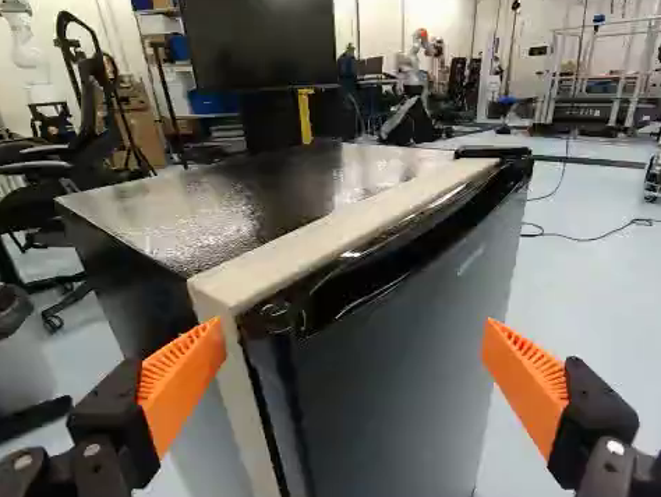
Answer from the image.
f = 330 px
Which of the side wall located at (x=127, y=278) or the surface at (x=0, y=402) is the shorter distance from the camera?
the side wall located at (x=127, y=278)
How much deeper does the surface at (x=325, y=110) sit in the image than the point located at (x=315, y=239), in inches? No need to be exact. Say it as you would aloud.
one hundred seventy-one inches
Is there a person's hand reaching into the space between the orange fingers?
No, there is no hand between the orange fingers.
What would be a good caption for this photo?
A gripper with orange fingers approaches a small fridge-like cabinet in a busy robotics lab.
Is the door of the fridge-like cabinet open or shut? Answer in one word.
Shut
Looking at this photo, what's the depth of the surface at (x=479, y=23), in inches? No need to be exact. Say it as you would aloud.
three hundred eight inches
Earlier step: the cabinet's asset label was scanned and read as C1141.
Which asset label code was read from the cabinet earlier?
C1141
